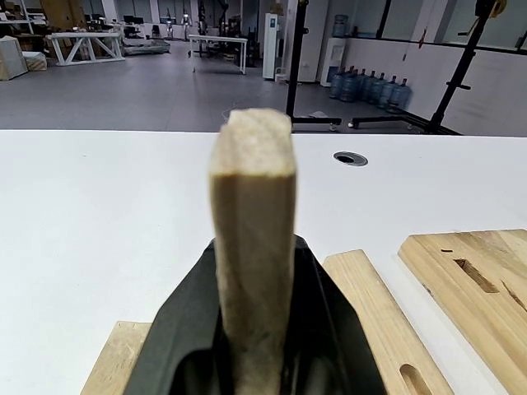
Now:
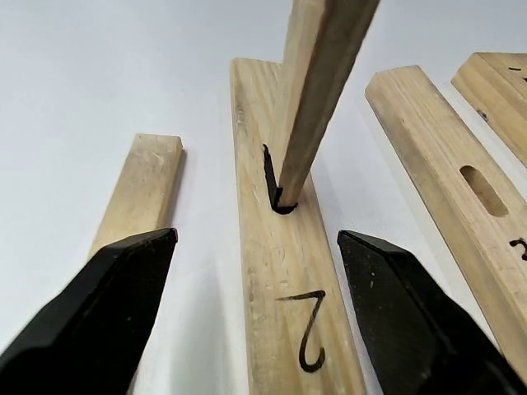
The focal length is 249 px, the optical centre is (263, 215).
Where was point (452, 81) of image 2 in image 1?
[398, 254]
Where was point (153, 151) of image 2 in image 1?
[127, 342]
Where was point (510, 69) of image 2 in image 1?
[442, 251]
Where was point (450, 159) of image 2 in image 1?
[391, 356]
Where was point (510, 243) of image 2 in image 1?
out of view
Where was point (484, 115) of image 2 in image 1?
[429, 291]
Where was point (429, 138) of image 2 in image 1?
[372, 329]
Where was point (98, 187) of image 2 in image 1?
[72, 376]
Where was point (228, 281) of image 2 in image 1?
out of view
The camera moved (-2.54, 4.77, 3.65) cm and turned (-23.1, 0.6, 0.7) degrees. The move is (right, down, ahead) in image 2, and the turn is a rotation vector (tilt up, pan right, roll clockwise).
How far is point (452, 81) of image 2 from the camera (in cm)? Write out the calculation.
Same point in image 1: (398, 254)
Lens distortion: small
With the camera's turn undone = (398, 254) rotated by (23.1, -0.6, -0.7) degrees = (397, 150)
Shift in y = 150 − 81 = 69 px
Pixels from centre = 150 − 215 = -65 px
Depth = (focal length × move down − pixels from centre × move ahead) / shift = (249 × 4.77 − (-65) × 3.65) / 69 = (1187.73 − (-237.25)) / 69 = 1424.98 / 69 = 20.7 cm
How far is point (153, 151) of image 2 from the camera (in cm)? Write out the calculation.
Same point in image 1: (127, 342)
Lens distortion: small
With the camera's turn undone = (127, 342) rotated by (23.1, -0.6, -0.7) degrees = (139, 234)
Shift in y = 234 − 151 = 83 px
Pixels from centre = 234 − 215 = 19 px
Depth = (focal length × move down − pixels from centre × move ahead) / shift = (249 × 4.77 − 19 × 3.65) / 83 = (1187.73 − 69.35) / 83 = 1118.38 / 83 = 13.5 cm
